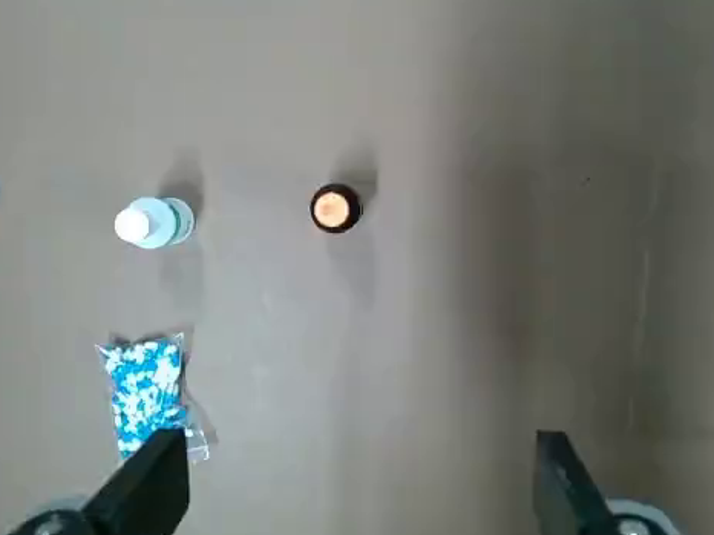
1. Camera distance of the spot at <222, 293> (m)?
0.618 metres
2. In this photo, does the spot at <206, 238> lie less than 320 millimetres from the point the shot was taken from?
No
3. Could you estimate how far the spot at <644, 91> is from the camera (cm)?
57.6 centimetres
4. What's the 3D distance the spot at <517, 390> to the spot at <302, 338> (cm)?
23.0 centimetres
